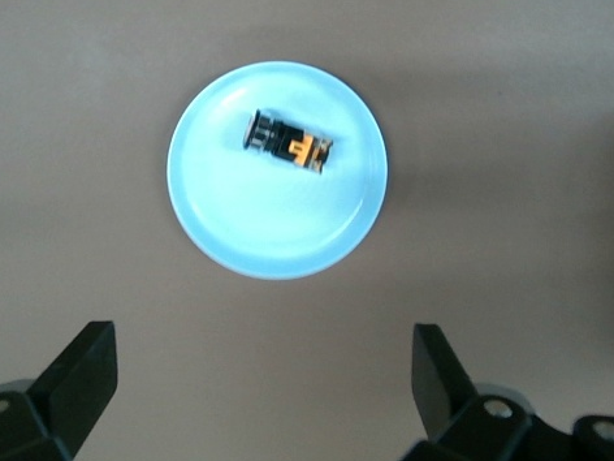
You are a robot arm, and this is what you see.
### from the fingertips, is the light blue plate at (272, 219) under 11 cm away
no

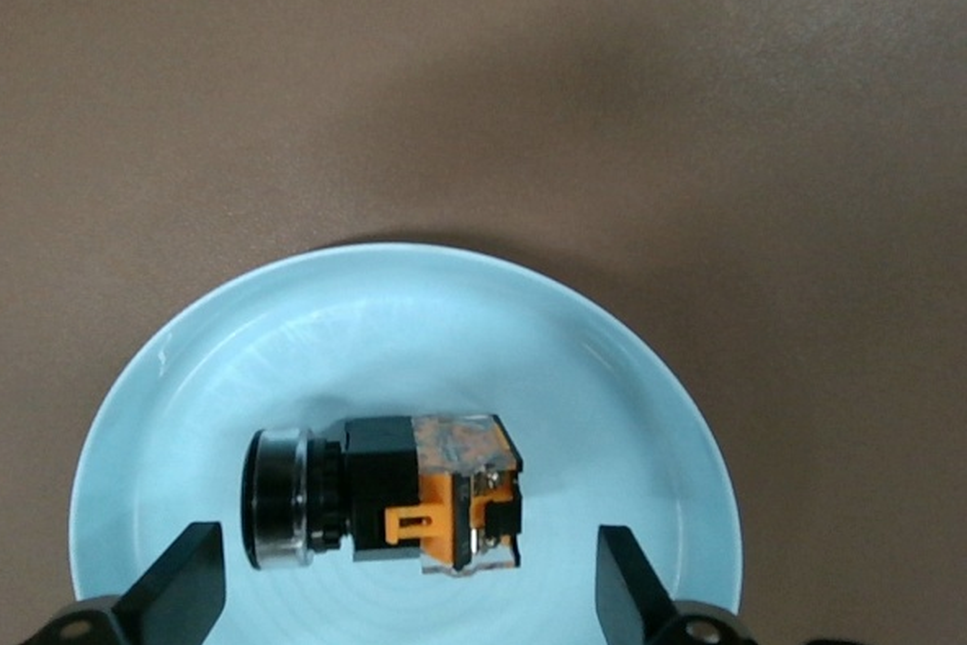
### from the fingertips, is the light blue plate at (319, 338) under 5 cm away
no

